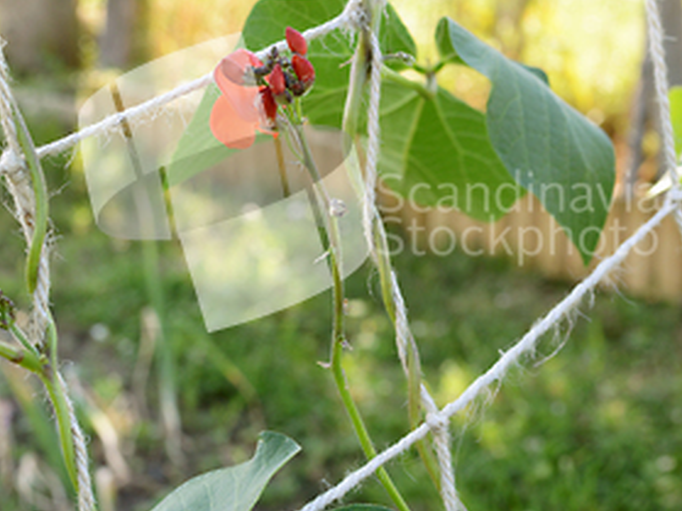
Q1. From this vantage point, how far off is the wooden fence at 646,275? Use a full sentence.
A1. Along the camera's viewing axis, the wooden fence at 646,275 is 2.53 m out.

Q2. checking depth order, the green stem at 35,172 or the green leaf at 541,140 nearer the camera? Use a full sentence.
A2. The green stem at 35,172 and the green leaf at 541,140 differ in depth, and the closer of them is the green stem.

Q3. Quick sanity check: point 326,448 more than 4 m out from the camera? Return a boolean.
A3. false

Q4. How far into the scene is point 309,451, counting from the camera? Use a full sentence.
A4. Point 309,451 is at a depth of 1.92 m.

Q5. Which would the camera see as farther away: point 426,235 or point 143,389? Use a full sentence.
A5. Measured from the camera, the farther of point 426,235 and point 143,389 is point 426,235.

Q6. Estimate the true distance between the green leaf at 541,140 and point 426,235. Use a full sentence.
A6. A string stretched from the green leaf at 541,140 to point 426,235 would measure 2.30 m.

